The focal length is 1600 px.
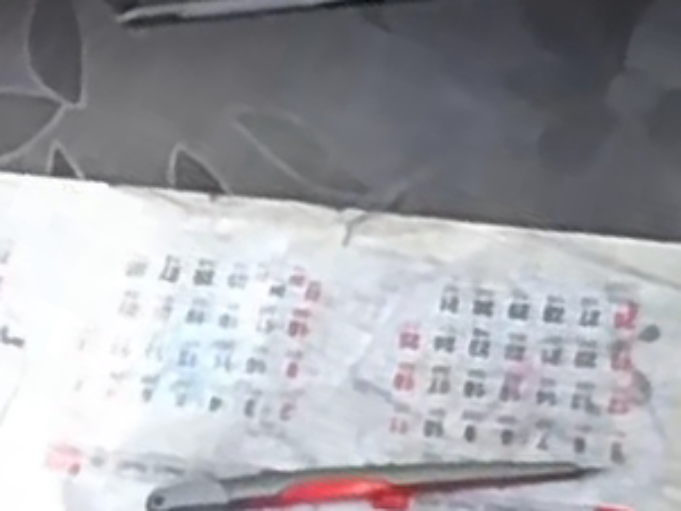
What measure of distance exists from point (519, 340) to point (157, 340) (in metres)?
0.09

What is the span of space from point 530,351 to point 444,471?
0.123 feet

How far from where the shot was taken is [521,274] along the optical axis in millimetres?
410

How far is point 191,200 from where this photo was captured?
422 millimetres

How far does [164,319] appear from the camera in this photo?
0.41 metres

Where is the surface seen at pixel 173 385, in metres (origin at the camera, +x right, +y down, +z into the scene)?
(-0.042, 0.033, 0.407)

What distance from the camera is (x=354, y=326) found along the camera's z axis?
0.41m

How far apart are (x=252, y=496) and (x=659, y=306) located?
112mm

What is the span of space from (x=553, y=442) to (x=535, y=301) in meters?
0.04

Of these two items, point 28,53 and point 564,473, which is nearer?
point 564,473

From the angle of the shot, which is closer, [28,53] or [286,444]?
[286,444]

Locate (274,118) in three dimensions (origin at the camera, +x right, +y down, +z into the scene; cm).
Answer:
(-1.8, -3.8, 43.7)

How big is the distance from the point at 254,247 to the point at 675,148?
11.5cm

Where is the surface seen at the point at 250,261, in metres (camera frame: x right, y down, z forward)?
(-0.023, 0.001, 0.417)

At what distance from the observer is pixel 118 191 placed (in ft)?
1.40

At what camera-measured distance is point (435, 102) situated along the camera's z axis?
0.43 metres

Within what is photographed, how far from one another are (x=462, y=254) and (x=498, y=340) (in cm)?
2.5

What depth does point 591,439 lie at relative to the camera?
0.39m

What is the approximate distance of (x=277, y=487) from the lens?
39.2 centimetres

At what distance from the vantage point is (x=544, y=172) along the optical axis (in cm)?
42.2
